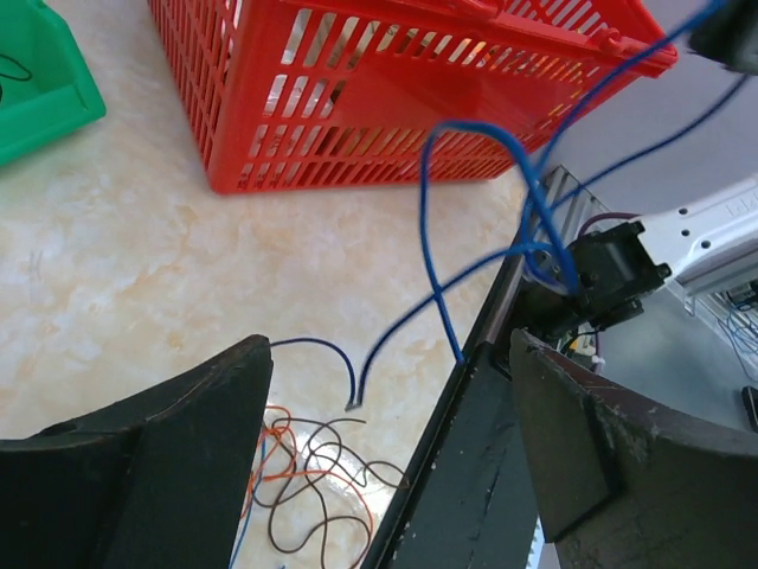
Prompt: Relative to the gripper, how far over to the left or right is the red basket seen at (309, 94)? Report lengths in cm. Just the number. Count right as positive.
Response: -5.5

Prompt: Relative to the gripper, how far over to the left or right is the green tray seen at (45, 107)? Report lengths in cm. Just the number. Count right as positive.
Response: -24.6

Prompt: Forward gap along the approach axis between gripper tips and the red basket? Report lengths in cm. Just the number.
Response: 22.1

